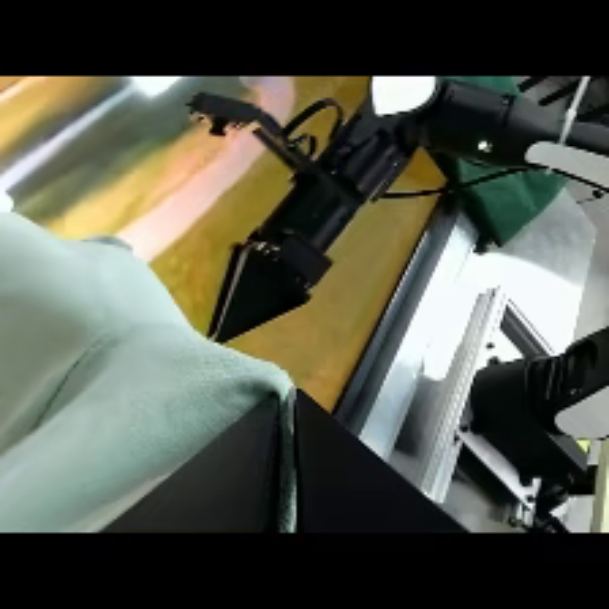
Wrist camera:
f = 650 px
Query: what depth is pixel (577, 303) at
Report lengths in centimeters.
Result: Approx. 101.0 centimeters
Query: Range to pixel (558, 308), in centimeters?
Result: Approx. 96.7 centimeters
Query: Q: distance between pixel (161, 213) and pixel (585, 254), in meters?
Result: Approx. 0.787 meters
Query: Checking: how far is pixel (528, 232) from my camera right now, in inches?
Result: Approx. 38.3 inches
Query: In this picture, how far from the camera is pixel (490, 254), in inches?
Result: Approx. 35.0 inches
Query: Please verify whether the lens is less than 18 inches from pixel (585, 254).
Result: No
